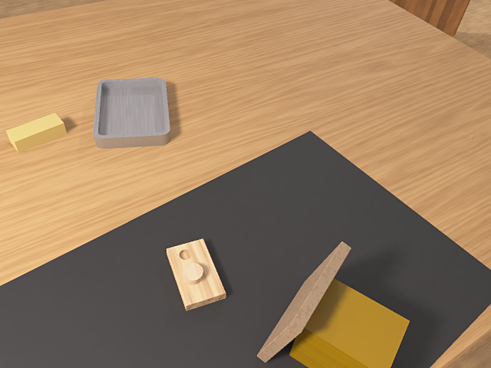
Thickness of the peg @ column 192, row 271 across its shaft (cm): 1.8cm
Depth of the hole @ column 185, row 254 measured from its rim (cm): 0.4cm
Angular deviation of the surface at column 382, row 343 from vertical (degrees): 90 deg
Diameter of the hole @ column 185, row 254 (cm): 1.2cm
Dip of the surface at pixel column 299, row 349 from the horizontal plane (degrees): 90 deg
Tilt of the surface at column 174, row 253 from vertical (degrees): 90 deg
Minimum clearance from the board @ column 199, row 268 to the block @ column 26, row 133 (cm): 21.7cm
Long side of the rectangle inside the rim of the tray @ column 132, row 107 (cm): 10.9cm
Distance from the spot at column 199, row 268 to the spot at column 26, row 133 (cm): 27.0cm
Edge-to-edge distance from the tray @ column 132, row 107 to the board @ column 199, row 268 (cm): 15.3cm
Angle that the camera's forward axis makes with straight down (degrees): 44 deg
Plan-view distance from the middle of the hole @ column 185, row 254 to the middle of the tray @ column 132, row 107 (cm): 23.1cm
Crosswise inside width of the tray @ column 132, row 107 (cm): 7.7cm
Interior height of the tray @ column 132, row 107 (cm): 1.1cm
